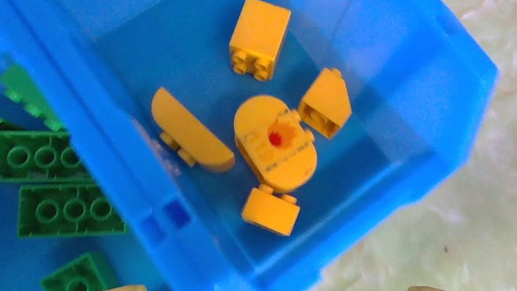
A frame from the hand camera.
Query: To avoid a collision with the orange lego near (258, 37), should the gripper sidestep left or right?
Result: right
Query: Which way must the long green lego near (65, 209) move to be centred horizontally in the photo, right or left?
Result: right
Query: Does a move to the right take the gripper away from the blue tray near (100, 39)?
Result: yes
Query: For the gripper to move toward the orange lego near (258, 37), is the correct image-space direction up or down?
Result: up
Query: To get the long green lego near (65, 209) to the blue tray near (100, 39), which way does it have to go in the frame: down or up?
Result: up
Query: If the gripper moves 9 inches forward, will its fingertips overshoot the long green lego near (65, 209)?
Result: yes
